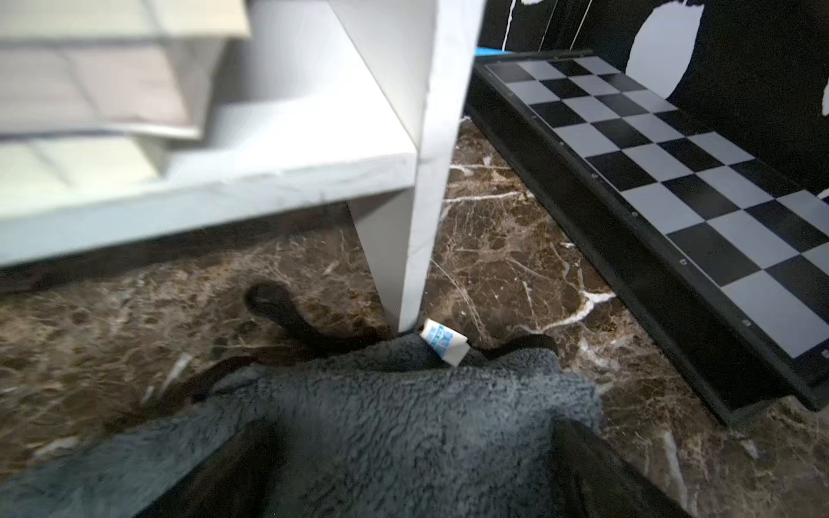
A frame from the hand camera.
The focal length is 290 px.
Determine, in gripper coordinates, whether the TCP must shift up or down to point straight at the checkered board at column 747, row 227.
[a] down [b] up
b
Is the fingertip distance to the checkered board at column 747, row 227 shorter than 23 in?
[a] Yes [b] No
a
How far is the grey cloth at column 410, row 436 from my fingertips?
2 mm.
